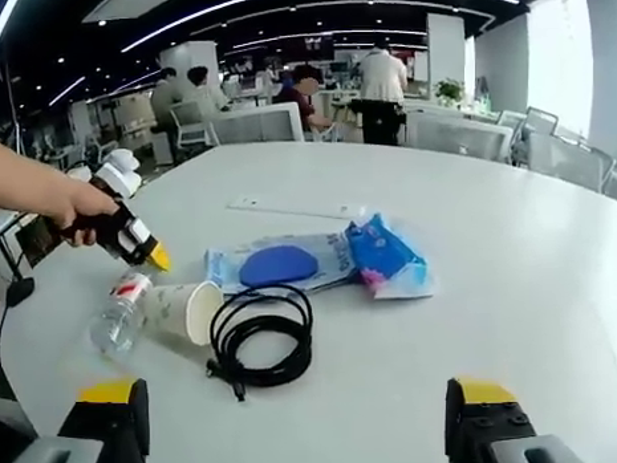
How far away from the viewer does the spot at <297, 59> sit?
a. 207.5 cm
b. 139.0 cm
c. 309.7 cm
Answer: c
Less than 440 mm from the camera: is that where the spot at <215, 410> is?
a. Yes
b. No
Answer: a
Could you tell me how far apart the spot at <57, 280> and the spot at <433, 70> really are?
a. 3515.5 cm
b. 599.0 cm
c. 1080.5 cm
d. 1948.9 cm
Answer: b
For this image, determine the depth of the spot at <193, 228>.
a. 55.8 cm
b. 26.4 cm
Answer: a
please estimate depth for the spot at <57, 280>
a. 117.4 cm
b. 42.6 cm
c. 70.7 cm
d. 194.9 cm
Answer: b
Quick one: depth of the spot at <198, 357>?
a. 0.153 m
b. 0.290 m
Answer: b
